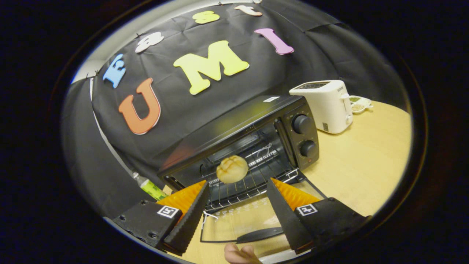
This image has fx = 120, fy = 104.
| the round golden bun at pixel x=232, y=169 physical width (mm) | 66 |
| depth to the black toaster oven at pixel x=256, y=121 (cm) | 17 |
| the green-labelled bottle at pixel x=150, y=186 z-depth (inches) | 13 |
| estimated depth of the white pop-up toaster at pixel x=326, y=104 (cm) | 24 |
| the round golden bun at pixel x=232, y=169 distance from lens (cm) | 22 |
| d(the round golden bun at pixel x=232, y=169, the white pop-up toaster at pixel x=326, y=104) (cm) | 29 |
